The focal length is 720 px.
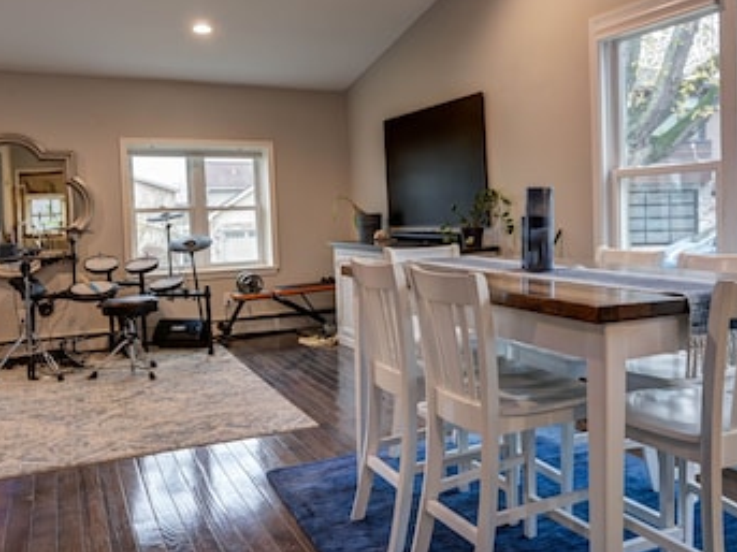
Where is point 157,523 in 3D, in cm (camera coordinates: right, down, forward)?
(-80, 95, 301)

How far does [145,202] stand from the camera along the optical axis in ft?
22.7

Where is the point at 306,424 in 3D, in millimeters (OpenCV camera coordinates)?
(-325, 814, 4155)

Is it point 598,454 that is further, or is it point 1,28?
point 1,28

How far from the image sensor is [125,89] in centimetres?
670

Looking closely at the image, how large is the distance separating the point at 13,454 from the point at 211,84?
13.2 feet

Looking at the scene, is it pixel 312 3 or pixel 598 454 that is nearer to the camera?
pixel 598 454

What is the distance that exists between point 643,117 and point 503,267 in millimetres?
1527

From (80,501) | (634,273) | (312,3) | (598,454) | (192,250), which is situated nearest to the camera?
(598,454)

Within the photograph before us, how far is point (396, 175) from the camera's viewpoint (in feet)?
20.7

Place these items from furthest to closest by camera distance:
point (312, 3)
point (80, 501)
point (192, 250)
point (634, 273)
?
point (192, 250)
point (312, 3)
point (80, 501)
point (634, 273)

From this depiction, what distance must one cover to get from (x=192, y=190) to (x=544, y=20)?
4.01m

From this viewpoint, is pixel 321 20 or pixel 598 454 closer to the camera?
pixel 598 454

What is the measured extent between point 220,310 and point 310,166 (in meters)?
1.65

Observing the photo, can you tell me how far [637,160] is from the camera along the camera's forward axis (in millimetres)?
3771

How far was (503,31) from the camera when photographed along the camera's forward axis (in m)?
4.63

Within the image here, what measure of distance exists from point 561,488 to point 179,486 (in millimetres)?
1674

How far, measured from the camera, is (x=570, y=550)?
246 cm

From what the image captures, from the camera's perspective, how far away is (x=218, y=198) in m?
7.21

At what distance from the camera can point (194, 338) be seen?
6538 mm

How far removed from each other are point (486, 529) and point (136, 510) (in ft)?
5.54

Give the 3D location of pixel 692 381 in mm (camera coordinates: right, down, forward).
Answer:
(1024, 334, 2187)

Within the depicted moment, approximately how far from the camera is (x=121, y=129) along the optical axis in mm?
6713
